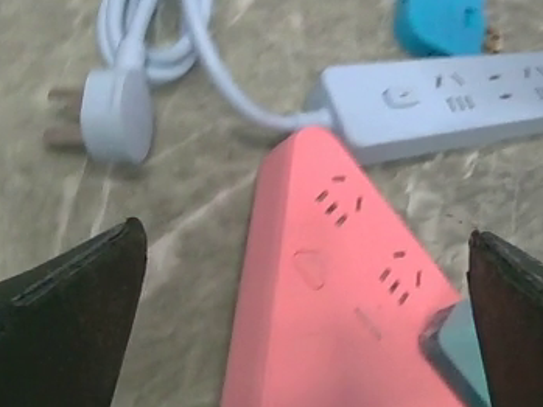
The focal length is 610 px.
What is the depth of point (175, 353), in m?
0.236
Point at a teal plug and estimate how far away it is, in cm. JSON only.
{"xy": [456, 344], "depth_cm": 23.5}
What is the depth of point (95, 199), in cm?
24.0
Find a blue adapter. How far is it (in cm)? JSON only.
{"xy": [441, 6], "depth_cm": 35.0}
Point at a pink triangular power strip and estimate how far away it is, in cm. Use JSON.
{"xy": [339, 305], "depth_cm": 23.4}
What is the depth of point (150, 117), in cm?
24.6
